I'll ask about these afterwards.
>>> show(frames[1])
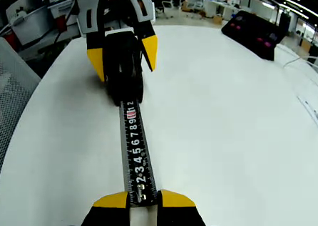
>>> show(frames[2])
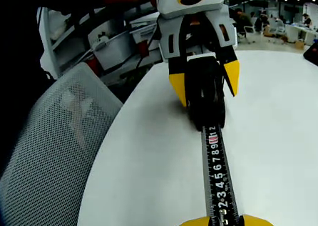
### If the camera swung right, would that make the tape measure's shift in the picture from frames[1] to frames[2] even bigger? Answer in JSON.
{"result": "no"}

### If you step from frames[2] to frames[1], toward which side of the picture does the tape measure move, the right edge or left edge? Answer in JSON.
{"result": "left edge"}

